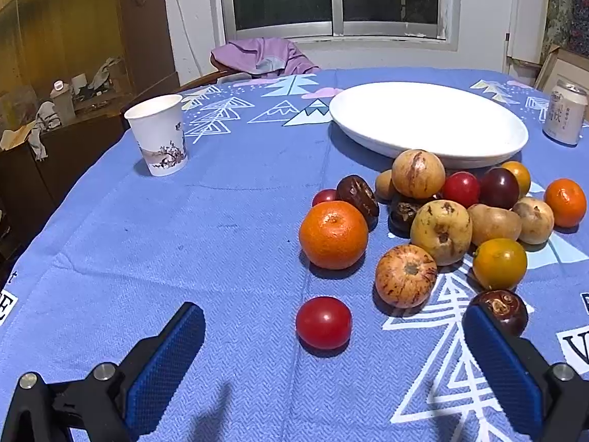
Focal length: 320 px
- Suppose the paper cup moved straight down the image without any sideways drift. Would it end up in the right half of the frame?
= no
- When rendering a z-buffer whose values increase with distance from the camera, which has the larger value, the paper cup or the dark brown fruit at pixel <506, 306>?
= the paper cup
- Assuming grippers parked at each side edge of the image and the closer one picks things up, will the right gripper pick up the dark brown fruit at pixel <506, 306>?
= yes
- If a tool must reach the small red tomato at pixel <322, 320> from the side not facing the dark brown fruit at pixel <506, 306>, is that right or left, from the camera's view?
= left
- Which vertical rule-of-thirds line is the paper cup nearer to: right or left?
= left
